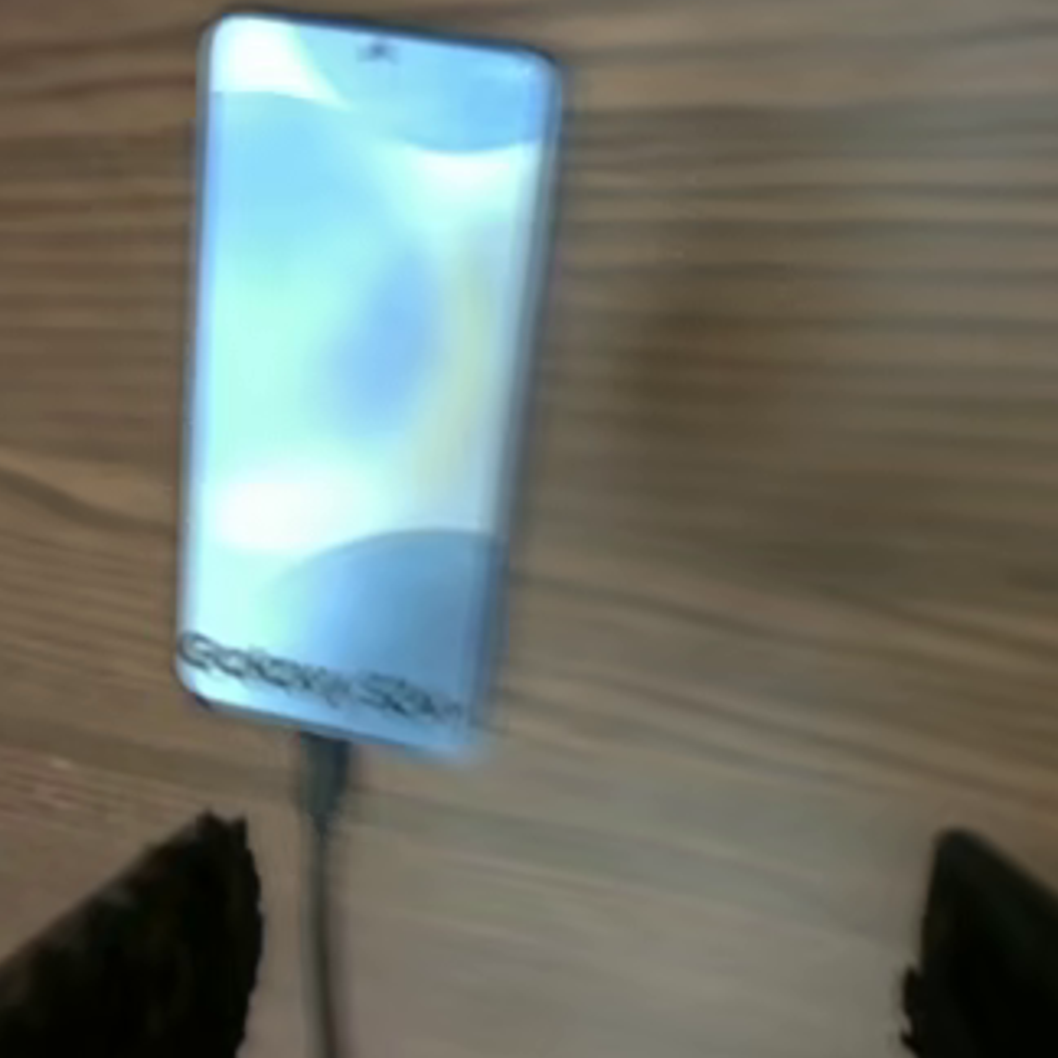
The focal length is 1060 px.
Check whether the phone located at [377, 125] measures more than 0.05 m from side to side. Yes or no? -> yes
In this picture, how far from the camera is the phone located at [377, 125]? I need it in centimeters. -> Depth: 21.4 cm.
